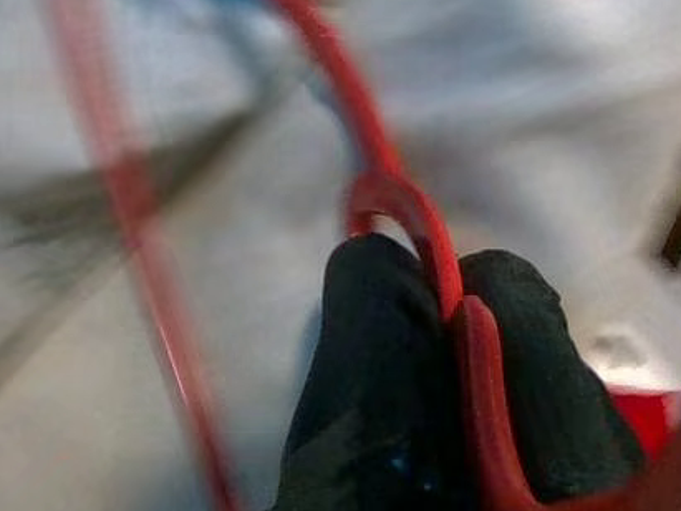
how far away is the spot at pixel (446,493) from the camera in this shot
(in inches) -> Roughly 2.4 inches.
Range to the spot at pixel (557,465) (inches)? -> I'd say 2.4 inches.
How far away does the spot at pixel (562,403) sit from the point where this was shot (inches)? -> Close to 2.5 inches.
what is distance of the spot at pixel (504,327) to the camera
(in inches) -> Its depth is about 2.8 inches.
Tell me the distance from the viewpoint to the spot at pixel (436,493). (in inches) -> About 2.4 inches from the camera.
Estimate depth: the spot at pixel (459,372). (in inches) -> The depth is 2.7 inches.
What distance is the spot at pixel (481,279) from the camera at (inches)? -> Approximately 3.2 inches.
